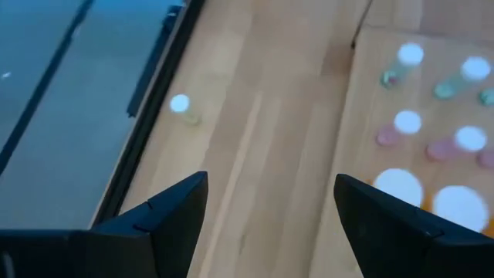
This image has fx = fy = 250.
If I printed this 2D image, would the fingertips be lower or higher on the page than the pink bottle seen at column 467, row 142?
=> Lower
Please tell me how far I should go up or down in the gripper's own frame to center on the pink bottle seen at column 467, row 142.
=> Down by 0.033 m
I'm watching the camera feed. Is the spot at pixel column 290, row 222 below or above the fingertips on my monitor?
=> Below
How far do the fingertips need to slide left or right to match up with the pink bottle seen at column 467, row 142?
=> Right by 0.216 m
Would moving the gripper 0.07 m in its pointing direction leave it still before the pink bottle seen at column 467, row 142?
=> Yep
